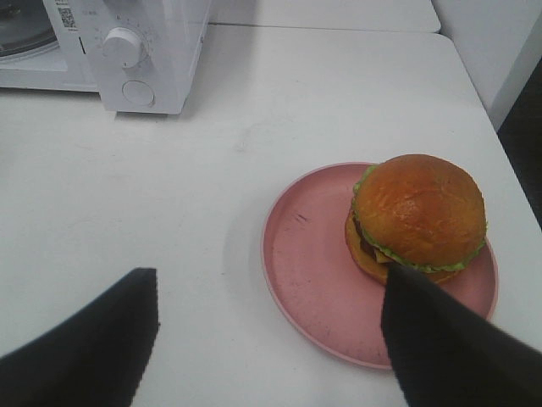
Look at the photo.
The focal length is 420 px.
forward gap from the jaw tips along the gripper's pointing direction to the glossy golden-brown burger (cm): 19
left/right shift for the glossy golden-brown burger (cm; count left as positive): -11
